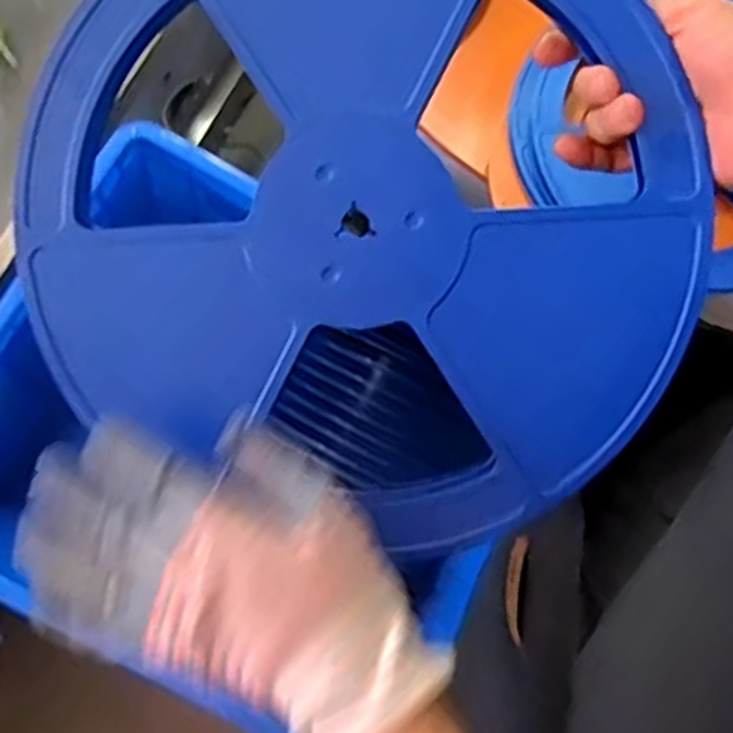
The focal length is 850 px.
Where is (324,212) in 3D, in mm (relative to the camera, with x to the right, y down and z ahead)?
(-20, -73, 400)

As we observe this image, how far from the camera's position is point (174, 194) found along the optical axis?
984 millimetres

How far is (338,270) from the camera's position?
1.322 ft

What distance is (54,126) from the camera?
40.6 cm

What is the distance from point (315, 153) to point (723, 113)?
18.4cm

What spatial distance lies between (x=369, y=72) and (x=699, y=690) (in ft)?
0.930

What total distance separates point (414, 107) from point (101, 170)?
622 millimetres

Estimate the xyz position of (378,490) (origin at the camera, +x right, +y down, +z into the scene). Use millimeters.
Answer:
(6, 60, 421)

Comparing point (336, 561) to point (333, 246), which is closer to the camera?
point (336, 561)

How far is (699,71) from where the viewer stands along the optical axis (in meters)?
0.364

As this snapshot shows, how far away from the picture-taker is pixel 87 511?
0.368m

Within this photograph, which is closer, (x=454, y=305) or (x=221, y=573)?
(x=221, y=573)

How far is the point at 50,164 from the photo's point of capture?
0.409 meters

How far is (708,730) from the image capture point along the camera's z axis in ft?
0.835

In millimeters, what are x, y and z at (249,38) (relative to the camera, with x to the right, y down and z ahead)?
(-55, -153, 387)

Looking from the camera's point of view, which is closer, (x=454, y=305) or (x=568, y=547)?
(x=454, y=305)

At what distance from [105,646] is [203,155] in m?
0.649

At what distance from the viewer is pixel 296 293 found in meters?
0.404

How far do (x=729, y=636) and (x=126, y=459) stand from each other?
0.793 feet

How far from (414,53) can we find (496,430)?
183 millimetres

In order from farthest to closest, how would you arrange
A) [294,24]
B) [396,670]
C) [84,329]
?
[84,329], [294,24], [396,670]

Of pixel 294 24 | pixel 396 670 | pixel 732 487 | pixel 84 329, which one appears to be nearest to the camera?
pixel 732 487

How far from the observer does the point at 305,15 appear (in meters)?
0.385
